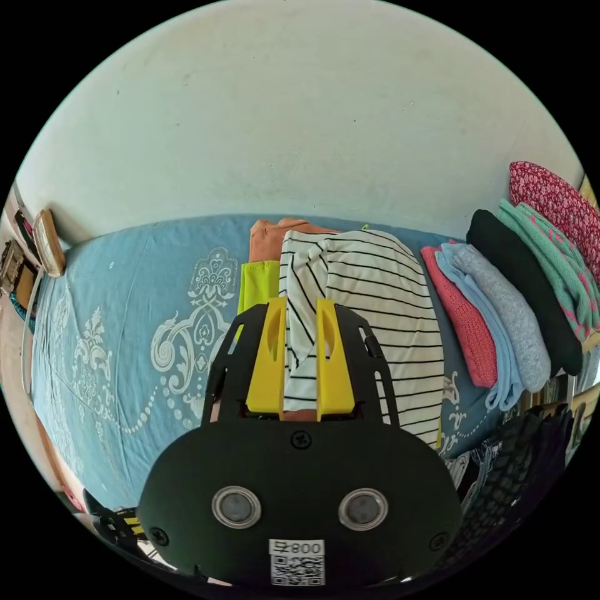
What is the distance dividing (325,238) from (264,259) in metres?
0.11

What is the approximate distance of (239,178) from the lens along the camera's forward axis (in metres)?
0.32

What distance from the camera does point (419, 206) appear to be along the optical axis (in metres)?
0.35

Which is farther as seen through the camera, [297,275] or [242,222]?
[242,222]

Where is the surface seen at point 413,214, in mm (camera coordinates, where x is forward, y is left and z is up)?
(384, -303, 248)

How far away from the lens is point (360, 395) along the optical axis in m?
0.06

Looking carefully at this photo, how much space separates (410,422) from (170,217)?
73.4 centimetres

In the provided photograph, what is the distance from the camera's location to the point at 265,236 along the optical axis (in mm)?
301

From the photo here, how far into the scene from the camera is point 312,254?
25.6cm

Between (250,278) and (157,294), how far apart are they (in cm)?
25.1

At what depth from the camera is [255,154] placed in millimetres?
269

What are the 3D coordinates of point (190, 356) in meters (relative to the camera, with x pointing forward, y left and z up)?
(0.277, 0.204, -0.092)

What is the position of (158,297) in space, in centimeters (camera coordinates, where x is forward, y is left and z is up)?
(31.1, 31.6, 1.8)

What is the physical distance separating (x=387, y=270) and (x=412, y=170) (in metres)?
0.26

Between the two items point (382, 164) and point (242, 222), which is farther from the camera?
point (242, 222)

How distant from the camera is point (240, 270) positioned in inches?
13.69

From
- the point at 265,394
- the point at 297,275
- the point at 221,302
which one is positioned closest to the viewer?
the point at 265,394

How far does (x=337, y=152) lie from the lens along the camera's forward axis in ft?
0.86

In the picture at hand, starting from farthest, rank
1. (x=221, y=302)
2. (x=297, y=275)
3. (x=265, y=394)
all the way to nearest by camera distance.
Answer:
(x=221, y=302), (x=297, y=275), (x=265, y=394)

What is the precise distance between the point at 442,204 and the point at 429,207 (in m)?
0.04

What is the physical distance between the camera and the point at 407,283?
10.97 inches

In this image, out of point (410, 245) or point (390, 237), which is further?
point (410, 245)

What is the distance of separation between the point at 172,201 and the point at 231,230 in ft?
0.68
